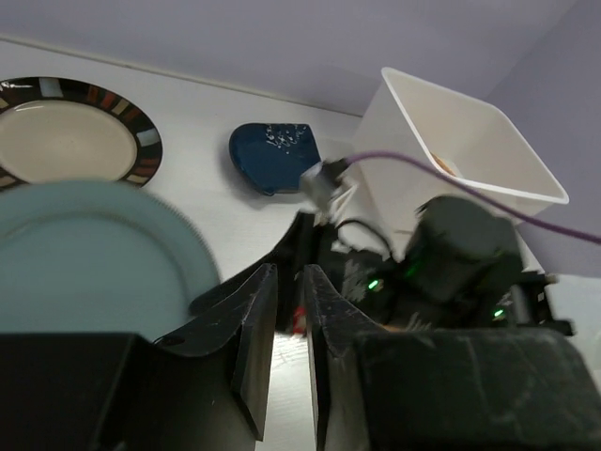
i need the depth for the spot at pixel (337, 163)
33.0 cm.
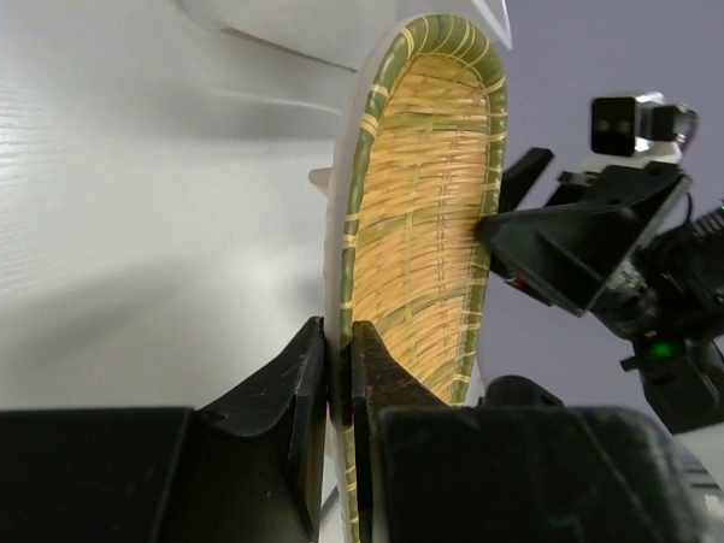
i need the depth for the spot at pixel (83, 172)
22.4 cm.
